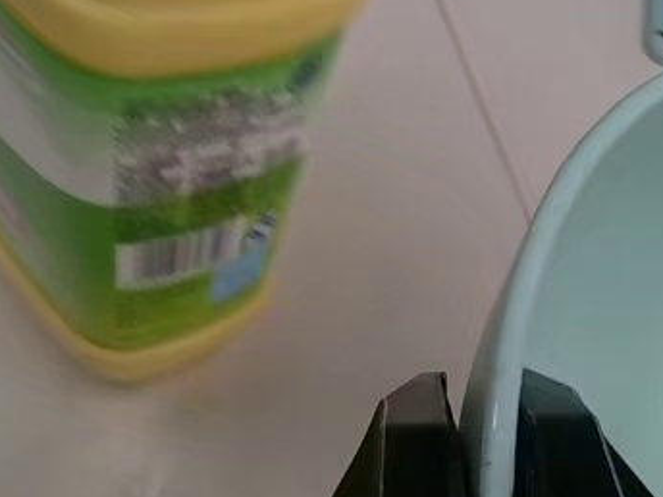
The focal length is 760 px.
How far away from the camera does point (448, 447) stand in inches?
2.63

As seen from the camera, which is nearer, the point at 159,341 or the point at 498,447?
the point at 498,447

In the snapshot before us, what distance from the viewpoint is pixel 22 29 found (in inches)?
4.72

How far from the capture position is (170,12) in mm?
113

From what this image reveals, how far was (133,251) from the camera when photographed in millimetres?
160

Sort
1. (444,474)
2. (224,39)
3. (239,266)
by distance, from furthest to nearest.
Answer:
(239,266), (224,39), (444,474)

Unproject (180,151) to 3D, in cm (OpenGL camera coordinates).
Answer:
(-2.5, 1.6, -13.5)

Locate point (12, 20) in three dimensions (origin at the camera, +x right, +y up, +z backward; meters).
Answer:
(-0.045, 0.033, -0.120)

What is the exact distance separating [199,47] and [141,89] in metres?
0.01

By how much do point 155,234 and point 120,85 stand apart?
0.04 metres

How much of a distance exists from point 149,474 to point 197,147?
0.385 ft

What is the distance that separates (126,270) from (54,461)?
79 mm

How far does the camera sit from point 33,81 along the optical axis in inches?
5.07

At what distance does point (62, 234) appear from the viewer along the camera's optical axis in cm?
16.4

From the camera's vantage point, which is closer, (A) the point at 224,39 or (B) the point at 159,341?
(A) the point at 224,39

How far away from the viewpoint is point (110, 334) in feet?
0.61

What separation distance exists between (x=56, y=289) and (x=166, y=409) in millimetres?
54

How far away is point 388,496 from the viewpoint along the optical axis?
0.06 m

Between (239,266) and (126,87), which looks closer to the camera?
(126,87)

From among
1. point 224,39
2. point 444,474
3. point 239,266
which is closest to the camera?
point 444,474

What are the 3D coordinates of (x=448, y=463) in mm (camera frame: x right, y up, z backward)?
(10, -19, -65)

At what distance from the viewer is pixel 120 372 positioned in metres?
0.20

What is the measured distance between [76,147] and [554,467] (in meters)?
0.10
